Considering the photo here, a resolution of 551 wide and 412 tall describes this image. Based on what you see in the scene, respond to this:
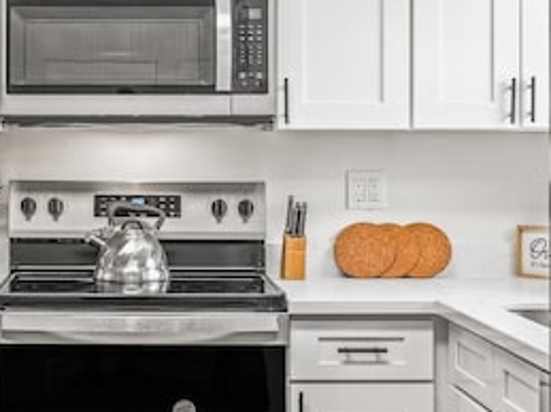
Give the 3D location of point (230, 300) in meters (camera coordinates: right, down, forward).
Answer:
(-0.11, 0.24, 3.10)

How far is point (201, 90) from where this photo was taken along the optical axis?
333 centimetres

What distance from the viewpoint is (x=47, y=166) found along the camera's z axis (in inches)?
144

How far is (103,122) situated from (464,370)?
3.82 ft

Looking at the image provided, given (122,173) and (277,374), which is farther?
(122,173)

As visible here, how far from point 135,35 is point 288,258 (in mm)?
818

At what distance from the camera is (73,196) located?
11.9 ft

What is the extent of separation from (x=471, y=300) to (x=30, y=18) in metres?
1.39

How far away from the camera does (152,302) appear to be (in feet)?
10.0

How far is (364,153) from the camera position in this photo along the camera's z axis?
3797mm

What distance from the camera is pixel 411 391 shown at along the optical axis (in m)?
3.22

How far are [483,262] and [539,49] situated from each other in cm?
71

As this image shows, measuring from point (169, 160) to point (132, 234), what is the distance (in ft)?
1.34

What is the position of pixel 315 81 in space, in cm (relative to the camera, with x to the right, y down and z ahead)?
(11, -35, 343)

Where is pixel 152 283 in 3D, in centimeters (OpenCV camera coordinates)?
(-34, 21, 330)

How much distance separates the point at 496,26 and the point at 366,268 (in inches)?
32.0

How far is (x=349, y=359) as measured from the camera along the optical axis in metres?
3.21

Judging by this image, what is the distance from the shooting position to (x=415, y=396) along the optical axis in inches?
127

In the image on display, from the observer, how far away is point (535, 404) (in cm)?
248

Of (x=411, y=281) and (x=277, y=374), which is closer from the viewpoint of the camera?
(x=277, y=374)
